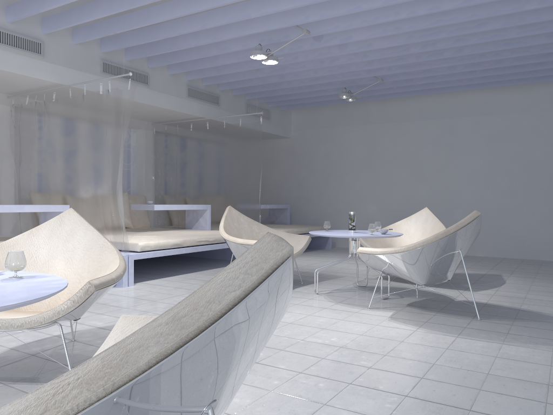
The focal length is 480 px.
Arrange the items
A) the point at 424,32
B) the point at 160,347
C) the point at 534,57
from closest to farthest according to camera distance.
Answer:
1. the point at 160,347
2. the point at 424,32
3. the point at 534,57

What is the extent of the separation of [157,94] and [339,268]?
10.4ft

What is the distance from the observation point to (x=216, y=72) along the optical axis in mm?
6276

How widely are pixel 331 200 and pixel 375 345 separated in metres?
5.99

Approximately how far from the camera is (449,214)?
7.54m

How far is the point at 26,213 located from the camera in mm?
5274

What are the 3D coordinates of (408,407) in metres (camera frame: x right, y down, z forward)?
(0.52, 0.79, 1.89)

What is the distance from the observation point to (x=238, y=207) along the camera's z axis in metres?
6.55

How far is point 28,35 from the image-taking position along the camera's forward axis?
183 inches

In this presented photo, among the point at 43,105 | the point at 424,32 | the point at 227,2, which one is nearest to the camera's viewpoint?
the point at 227,2

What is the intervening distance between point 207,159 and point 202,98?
88 centimetres

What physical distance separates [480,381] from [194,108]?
5.45 m

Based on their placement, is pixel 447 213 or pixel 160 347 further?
pixel 447 213

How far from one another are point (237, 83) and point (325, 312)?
4.40 m

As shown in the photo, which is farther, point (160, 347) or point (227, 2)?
point (227, 2)

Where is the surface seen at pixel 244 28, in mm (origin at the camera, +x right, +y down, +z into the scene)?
(-319, -1773, 4756)

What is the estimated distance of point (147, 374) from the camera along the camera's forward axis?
59cm

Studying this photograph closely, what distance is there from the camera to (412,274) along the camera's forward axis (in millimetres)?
3402

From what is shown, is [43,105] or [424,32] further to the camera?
[43,105]

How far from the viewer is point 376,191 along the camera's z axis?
8.15 metres

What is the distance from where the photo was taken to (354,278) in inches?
199

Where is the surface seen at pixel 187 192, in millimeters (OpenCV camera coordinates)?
(-1307, -225, 7005)

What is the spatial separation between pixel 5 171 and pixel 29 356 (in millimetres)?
3733
